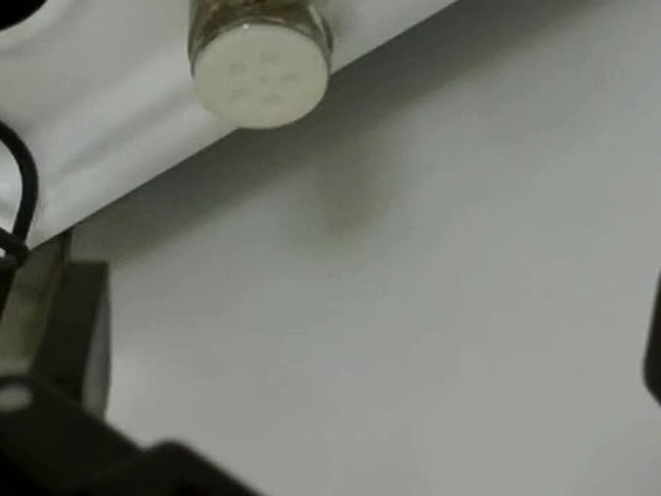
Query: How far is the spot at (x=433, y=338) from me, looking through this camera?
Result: The spot at (x=433, y=338) sits about 38.6 centimetres away.
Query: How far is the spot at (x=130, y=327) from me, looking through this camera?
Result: The spot at (x=130, y=327) sits about 47.4 centimetres away.
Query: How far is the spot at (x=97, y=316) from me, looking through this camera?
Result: The spot at (x=97, y=316) sits about 13.5 centimetres away.
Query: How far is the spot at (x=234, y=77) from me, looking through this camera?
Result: The spot at (x=234, y=77) sits about 28.9 centimetres away.
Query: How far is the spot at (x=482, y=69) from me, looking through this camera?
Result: The spot at (x=482, y=69) sits about 41.0 centimetres away.
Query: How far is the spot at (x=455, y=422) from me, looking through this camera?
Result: The spot at (x=455, y=422) sits about 37.0 centimetres away.
